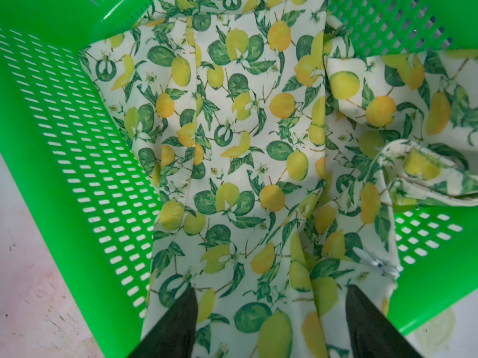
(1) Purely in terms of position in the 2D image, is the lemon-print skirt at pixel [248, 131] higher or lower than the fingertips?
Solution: higher
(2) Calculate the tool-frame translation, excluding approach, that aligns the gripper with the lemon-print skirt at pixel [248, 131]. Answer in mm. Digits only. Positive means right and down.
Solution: [-15, -28]
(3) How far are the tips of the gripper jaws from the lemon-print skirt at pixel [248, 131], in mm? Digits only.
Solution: 134
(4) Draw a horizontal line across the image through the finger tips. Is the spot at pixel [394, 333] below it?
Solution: yes
